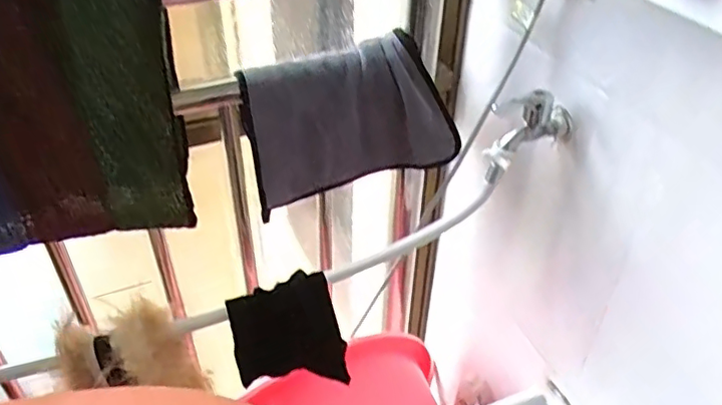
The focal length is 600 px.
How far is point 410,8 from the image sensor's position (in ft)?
2.346

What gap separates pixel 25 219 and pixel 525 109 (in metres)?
0.541

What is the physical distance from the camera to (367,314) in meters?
0.901

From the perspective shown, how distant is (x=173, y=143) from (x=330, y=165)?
204 mm

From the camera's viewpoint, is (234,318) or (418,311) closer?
(234,318)

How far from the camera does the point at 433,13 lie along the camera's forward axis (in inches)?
28.09

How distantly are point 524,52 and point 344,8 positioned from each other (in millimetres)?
210

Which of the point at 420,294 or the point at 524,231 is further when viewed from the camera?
the point at 420,294

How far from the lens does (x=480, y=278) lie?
1046mm

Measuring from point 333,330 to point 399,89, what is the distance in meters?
0.306

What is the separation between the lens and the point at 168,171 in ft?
2.294

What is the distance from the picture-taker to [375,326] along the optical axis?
0.951 meters

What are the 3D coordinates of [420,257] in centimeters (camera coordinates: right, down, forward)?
(10.4, 9.5, 104.3)

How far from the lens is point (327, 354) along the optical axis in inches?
29.43

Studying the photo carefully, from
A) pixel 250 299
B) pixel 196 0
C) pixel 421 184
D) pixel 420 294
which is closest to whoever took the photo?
pixel 196 0

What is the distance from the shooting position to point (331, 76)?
713mm

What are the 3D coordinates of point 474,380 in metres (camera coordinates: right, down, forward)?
(0.197, 0.308, 1.037)

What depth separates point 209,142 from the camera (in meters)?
0.783

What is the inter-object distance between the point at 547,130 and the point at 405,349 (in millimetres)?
534

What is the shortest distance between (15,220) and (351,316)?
46.0 cm

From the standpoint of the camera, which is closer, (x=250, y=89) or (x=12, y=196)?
(x=12, y=196)

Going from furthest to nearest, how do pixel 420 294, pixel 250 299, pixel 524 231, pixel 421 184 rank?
pixel 420 294
pixel 524 231
pixel 421 184
pixel 250 299

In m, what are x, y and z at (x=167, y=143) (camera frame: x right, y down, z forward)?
(-0.213, -0.065, 0.660)
